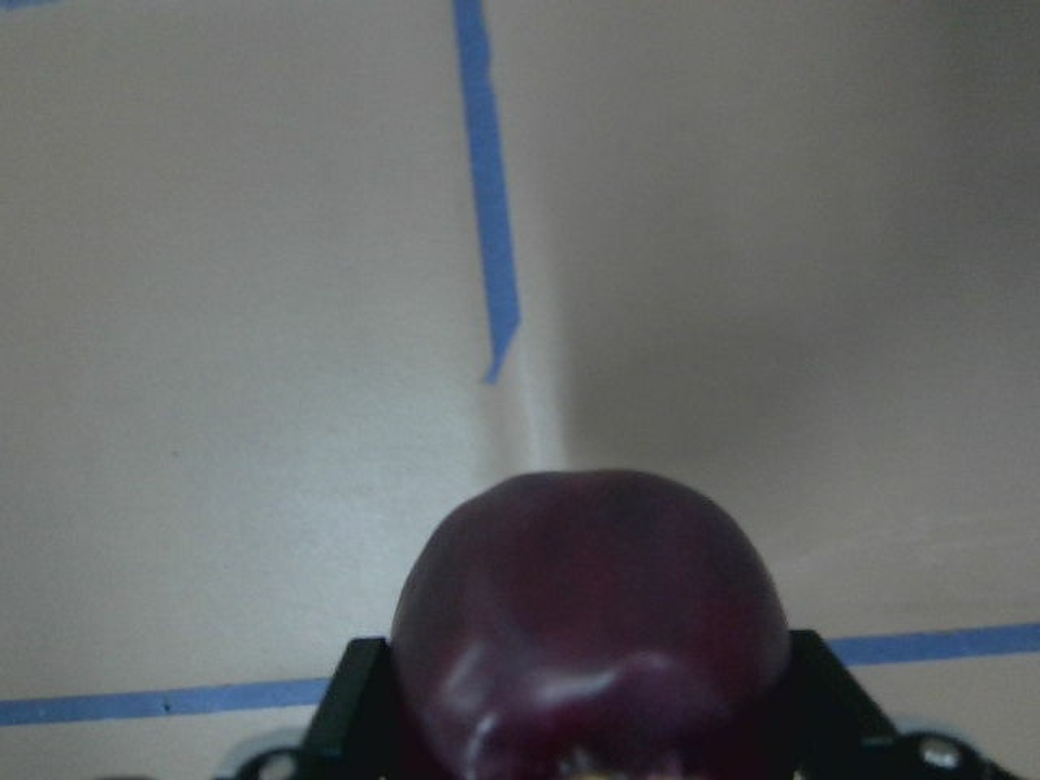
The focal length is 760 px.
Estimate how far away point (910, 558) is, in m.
0.224
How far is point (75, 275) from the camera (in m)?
0.235
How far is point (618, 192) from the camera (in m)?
0.214
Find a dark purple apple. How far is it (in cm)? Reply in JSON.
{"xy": [590, 626], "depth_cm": 12.1}
